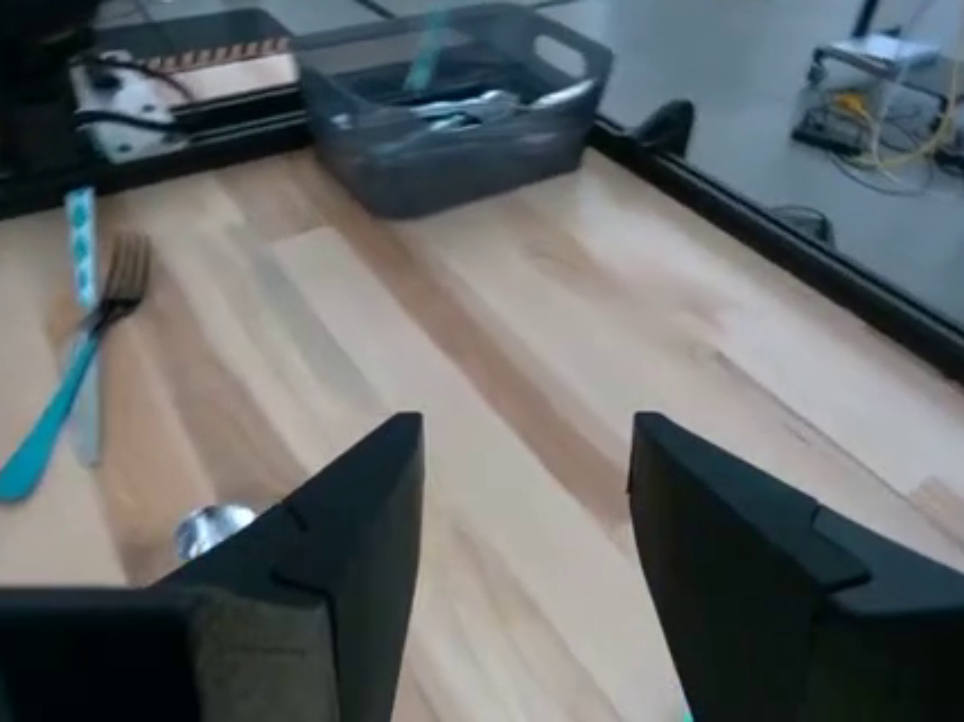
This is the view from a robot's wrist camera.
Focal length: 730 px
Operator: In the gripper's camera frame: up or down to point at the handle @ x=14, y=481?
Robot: down
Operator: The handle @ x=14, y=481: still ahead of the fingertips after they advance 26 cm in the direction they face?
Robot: no
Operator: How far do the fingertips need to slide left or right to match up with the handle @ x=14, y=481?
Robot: 20.2 cm to the left
